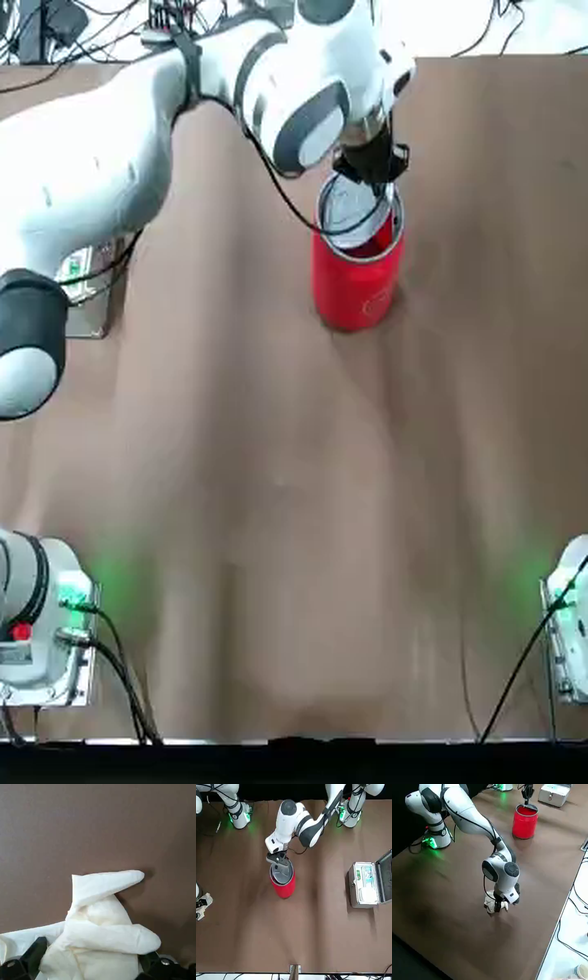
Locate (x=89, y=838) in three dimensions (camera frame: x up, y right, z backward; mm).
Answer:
(33, -6, -118)

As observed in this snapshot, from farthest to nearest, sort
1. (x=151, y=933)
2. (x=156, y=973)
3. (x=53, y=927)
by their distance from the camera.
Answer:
(x=53, y=927) > (x=151, y=933) > (x=156, y=973)

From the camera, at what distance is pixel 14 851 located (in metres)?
0.12

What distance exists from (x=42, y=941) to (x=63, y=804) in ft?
0.36

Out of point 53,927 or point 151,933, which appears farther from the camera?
point 53,927

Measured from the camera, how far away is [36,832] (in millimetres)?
119

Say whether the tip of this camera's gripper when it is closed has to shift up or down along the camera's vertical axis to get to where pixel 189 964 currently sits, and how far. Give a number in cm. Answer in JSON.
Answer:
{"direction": "down", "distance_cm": 2.4}

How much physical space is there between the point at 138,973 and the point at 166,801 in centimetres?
12.6

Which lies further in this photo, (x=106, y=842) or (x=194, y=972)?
(x=106, y=842)

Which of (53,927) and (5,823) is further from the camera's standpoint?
(53,927)

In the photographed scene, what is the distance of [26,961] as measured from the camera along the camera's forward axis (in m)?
0.11

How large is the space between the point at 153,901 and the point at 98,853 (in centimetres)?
6.0

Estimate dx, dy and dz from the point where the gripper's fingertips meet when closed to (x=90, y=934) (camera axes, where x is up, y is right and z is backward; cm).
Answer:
(1.8, -0.1, 4.2)

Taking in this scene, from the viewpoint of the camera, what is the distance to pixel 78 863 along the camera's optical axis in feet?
0.41

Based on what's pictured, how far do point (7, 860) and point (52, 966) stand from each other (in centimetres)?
8.9

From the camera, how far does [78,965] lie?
11.8 cm

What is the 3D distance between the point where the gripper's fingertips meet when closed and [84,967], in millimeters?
38

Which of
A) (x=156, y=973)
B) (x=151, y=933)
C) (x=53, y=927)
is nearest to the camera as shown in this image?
(x=156, y=973)

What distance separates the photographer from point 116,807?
11.0 cm

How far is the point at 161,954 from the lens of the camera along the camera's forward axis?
109mm

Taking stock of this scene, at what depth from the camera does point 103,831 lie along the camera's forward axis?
0.12m

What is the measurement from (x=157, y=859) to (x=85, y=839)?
57 mm

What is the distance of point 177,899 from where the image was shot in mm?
128

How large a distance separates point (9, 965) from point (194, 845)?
14.8cm

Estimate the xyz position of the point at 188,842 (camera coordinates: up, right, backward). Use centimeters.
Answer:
(2.9, 6.7, -11.4)

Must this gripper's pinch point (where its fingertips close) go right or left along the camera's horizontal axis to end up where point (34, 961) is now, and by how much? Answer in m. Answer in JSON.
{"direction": "left", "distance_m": 0.042}

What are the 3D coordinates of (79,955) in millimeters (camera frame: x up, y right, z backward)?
(-56, -14, -120)
